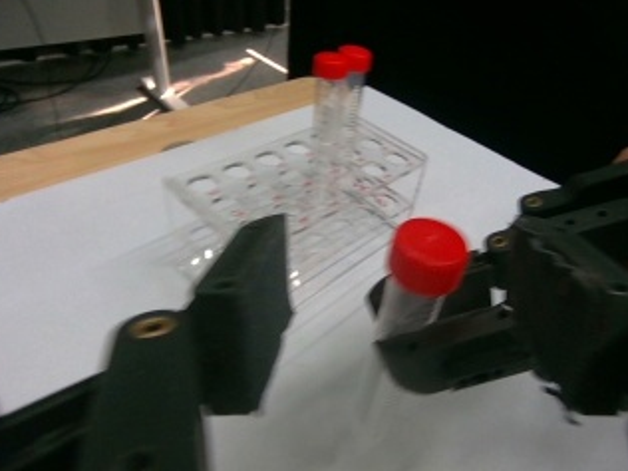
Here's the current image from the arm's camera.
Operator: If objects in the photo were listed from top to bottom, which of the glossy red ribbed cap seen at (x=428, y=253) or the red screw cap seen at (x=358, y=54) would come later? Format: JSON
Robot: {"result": "the glossy red ribbed cap"}
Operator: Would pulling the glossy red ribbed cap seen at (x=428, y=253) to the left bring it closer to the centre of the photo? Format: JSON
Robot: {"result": "yes"}
